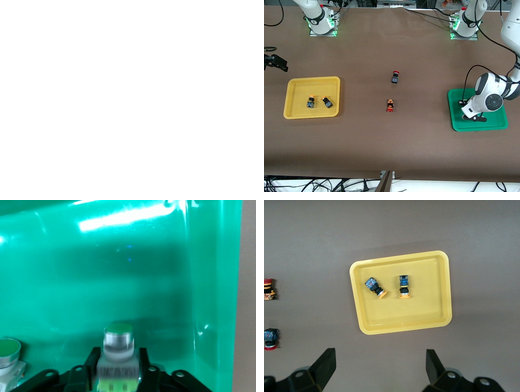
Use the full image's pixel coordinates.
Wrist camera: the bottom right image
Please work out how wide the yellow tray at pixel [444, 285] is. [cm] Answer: 33.2 cm, roughly.
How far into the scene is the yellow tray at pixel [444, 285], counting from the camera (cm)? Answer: It's about 53.3 cm away.
